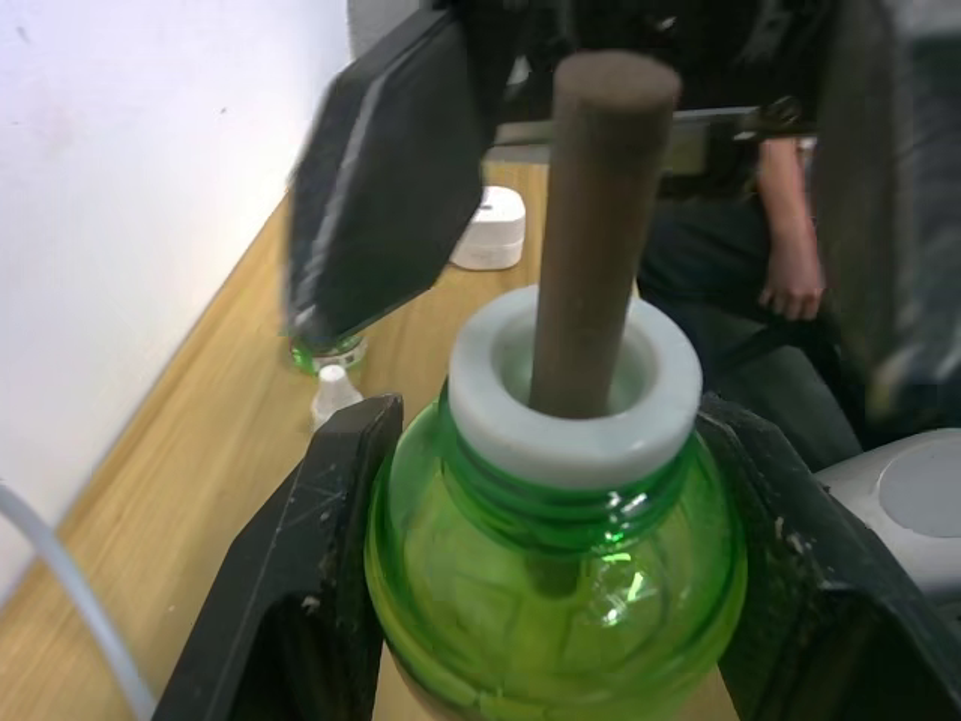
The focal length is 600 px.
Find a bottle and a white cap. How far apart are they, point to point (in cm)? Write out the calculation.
Bottle: at (556, 562), depth ~ 6.1 cm
White cap: at (598, 454), depth ~ 5.6 cm
Difference across the image ~ 1.2 cm
Depth difference = 6.1 - 5.6 = 0.5 cm
Straight-line distance = sqrt(difference across the image**2 + depth difference**2) = sqrt(1.2**2 + 0.5**2) = 1.3 cm
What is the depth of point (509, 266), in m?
0.438
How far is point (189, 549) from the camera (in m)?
0.255
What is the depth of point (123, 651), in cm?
22.0
